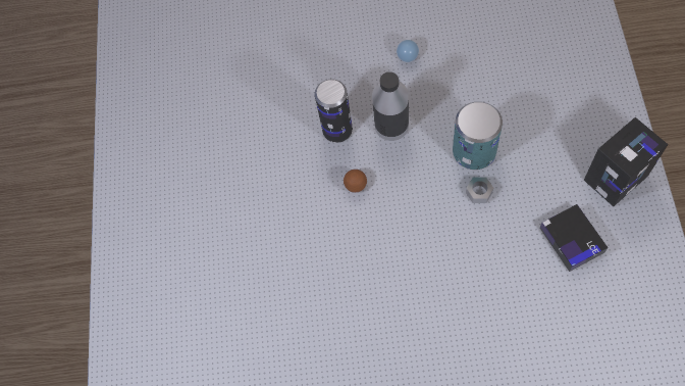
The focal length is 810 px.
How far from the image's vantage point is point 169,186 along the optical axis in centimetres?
141.5

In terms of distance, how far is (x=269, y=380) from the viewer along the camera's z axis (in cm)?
126.9

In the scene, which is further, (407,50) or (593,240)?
(407,50)

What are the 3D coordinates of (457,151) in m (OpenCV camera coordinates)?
(0.190, -0.069, 1.354)

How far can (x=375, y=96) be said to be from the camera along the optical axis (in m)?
1.32

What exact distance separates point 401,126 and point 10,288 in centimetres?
148.4

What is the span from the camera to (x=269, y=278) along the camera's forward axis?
1335 mm

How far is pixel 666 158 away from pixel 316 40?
128.0 centimetres

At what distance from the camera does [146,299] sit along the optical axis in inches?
52.63

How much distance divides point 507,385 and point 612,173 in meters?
0.36

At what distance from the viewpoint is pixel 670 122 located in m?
2.38

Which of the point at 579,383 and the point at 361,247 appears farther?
the point at 361,247

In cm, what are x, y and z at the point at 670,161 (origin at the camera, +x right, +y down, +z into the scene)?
(92.5, -8.8, 232.7)

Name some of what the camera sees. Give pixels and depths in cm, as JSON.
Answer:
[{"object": "ball", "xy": [408, 50], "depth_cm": 144.1}, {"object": "can", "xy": [476, 135], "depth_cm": 128.4}, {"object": "box", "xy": [625, 161], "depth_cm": 123.7}]

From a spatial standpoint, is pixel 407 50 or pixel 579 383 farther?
pixel 407 50

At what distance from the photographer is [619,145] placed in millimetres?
1248

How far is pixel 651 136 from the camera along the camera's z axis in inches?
49.21

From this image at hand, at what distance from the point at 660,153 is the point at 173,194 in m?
0.80
